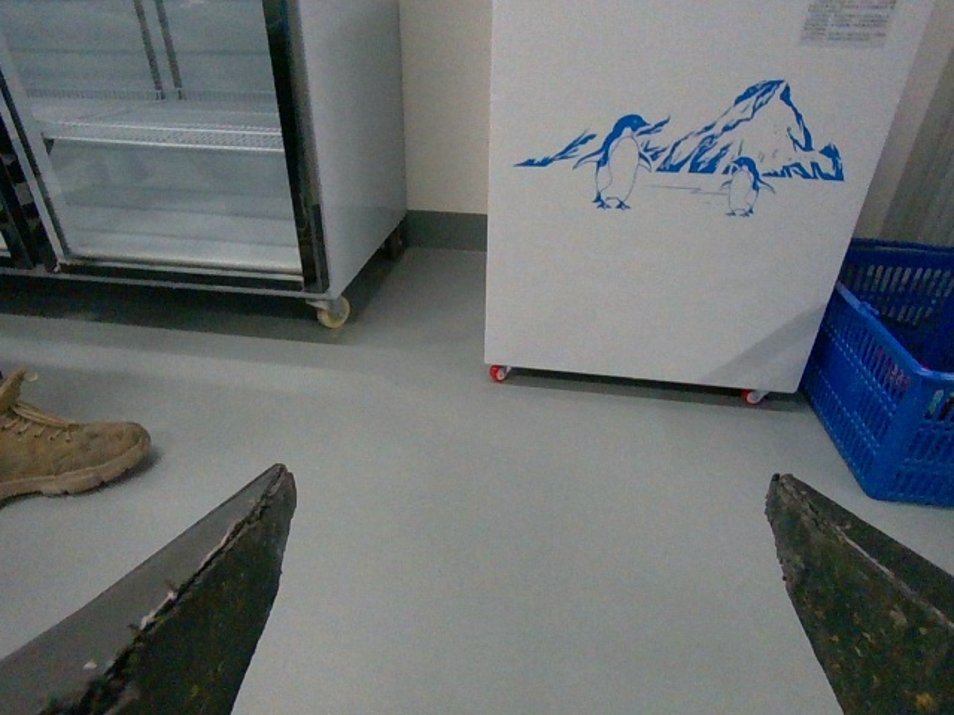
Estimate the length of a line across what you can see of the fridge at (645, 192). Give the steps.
Physical size ≈ 48.2 cm
Edges: (490, 189), (864, 198)
Apparent size = √((864 - 490)² + (198 - 189)²) = 374 px
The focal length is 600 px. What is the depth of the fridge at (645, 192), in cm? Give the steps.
Distance = focal length · physical size / apparent size = 600 · 48.2 / 374 = 77.3 cm
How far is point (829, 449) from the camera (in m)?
0.86
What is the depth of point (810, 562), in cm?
8.8
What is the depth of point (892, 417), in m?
0.74
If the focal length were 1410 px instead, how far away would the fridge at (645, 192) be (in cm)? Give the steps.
Distance = focal length · physical size / apparent size = 1410 · 48.2 / 374 = 181.7 cm
